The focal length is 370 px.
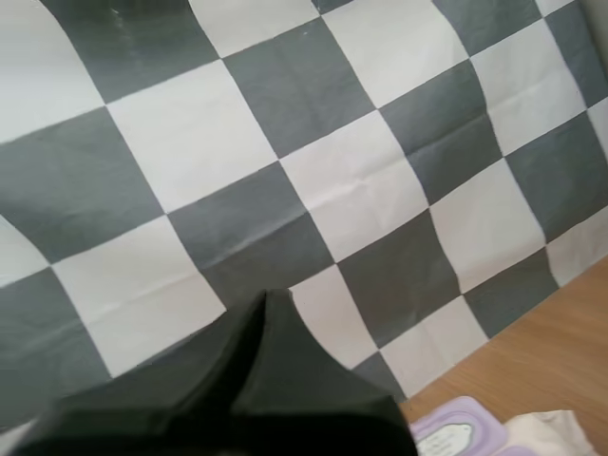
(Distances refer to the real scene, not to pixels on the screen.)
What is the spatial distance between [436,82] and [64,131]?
491 mm

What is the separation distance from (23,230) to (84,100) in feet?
0.550

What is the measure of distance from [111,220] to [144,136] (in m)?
0.110

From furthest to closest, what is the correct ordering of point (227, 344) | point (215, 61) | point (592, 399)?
point (215, 61) > point (592, 399) > point (227, 344)

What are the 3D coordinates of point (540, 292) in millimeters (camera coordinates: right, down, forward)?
(366, 105, 585)

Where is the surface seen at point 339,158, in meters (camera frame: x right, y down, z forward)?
(0.038, -0.092, 0.495)

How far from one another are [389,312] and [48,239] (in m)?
0.442

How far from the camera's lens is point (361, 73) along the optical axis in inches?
20.10

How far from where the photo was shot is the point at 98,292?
0.437 m

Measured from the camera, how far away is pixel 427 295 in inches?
21.33

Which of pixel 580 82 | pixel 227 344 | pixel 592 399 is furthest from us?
pixel 580 82

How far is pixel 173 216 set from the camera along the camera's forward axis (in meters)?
0.452

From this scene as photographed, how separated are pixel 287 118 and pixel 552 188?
0.429m

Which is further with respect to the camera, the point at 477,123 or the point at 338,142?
the point at 477,123

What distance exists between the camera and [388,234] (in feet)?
1.673

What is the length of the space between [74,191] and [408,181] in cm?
42.2

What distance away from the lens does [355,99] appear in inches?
19.89

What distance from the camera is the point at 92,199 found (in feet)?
1.423

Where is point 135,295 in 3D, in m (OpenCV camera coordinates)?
(-0.213, 0.084, 0.446)

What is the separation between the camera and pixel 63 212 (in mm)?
427

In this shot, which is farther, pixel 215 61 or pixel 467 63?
pixel 467 63

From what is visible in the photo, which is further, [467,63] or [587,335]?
[467,63]

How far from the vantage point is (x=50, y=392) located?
42.3 centimetres
